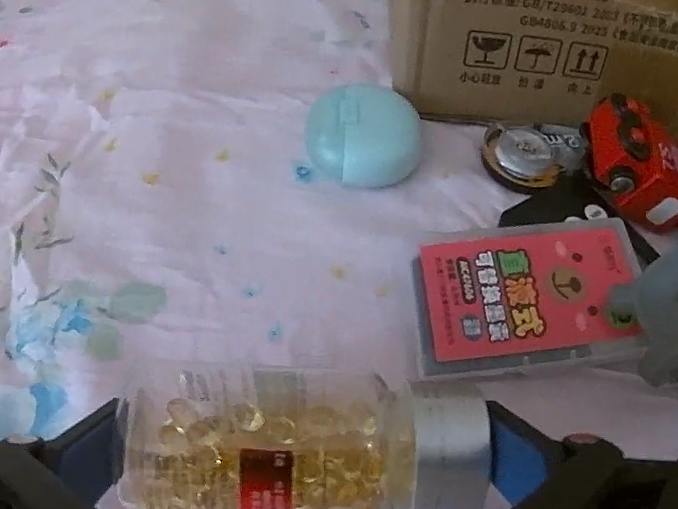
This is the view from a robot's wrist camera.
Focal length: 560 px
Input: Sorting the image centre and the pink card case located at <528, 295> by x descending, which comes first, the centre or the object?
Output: the object
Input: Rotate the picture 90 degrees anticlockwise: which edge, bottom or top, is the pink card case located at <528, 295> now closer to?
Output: top
